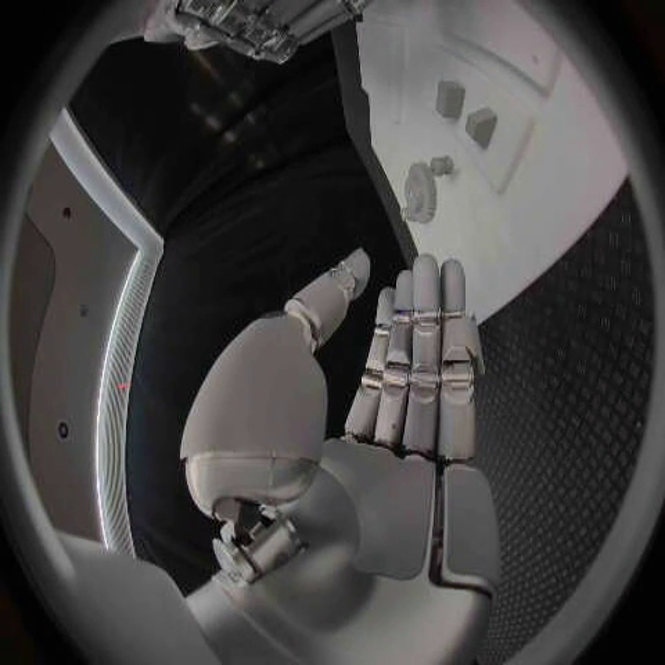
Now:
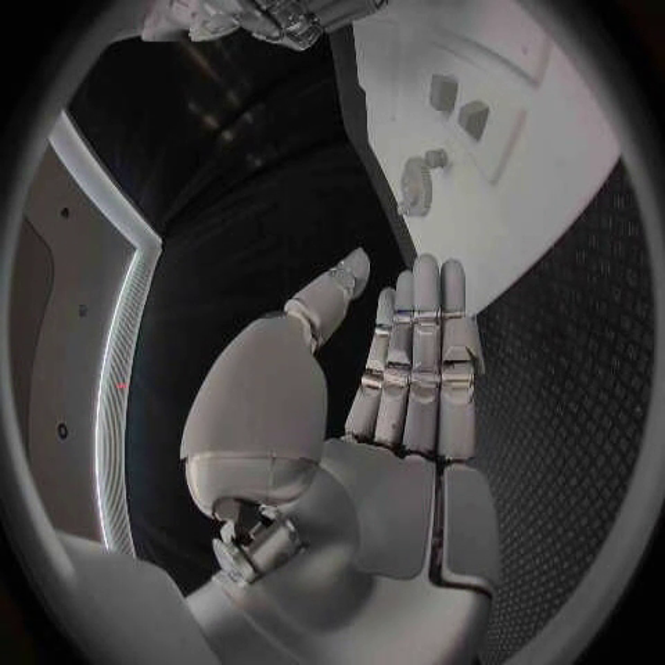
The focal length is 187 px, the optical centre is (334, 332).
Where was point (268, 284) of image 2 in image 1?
[269, 286]
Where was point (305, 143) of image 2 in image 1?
[307, 145]
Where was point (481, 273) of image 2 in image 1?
[486, 283]
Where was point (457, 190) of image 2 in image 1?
[463, 198]
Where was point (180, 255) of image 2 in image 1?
[182, 256]
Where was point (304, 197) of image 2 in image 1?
[306, 199]
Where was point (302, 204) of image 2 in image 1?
[304, 206]
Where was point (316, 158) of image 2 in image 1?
[318, 160]
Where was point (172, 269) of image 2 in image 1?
[174, 269]
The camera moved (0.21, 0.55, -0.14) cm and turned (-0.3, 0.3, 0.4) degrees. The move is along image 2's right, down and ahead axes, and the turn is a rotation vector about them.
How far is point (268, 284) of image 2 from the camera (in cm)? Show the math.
Same point in image 1: (269, 286)
Lens distortion: too large to triangulate
Depth: about 91.6 cm
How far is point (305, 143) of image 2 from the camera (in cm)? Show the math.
Same point in image 1: (307, 145)
Lens distortion: too large to triangulate
Depth: about 109.9 cm
